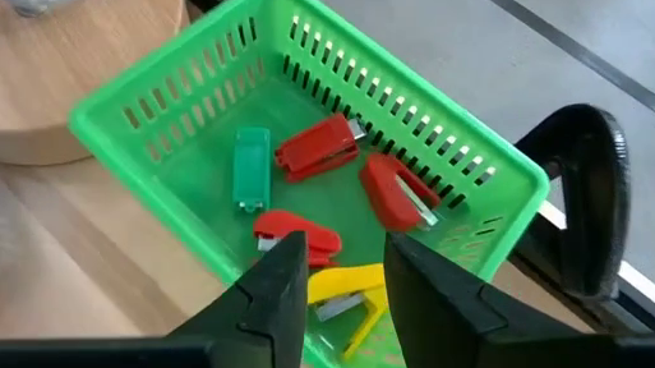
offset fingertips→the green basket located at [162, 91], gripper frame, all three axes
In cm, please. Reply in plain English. For the tool tip to get to the green basket located at [162, 91], move it 7 cm to the left, 3 cm up and 8 cm forward.
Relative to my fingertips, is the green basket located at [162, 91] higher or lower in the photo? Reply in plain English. In the photo, the green basket located at [162, 91] appears higher than the fingertips.
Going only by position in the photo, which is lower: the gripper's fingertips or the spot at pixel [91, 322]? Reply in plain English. The spot at pixel [91, 322] is lower in the photo.
